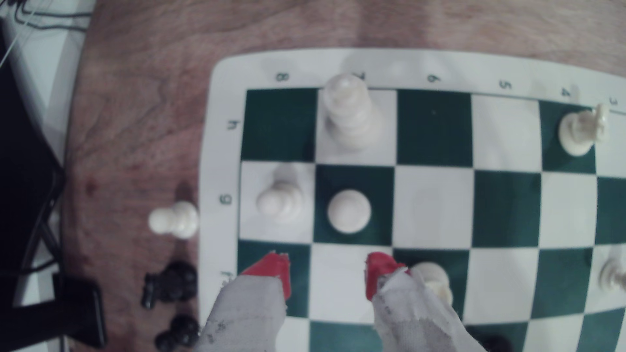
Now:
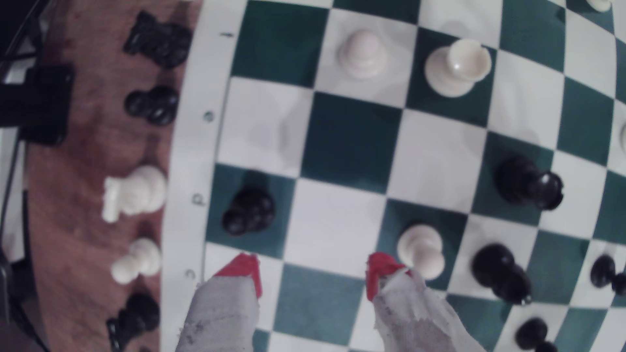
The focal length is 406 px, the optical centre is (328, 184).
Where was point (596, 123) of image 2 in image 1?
[573, 279]
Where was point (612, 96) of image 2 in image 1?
[592, 245]
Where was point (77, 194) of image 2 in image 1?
out of view
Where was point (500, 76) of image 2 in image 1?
[472, 276]
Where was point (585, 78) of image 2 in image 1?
[562, 242]
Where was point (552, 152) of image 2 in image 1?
[526, 323]
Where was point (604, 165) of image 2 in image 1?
[582, 312]
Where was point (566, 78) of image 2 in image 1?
[541, 252]
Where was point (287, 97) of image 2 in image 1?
[287, 327]
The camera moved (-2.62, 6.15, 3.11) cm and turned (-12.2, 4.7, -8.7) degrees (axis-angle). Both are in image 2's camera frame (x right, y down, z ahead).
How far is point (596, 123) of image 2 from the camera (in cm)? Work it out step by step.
Same point in image 1: (573, 279)
Lens distortion: too large to triangulate
Depth by eye ≈ 15.6 cm
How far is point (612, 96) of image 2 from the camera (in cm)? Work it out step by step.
Same point in image 1: (592, 245)
Lens distortion: too large to triangulate
Depth by eye ≈ 15.2 cm
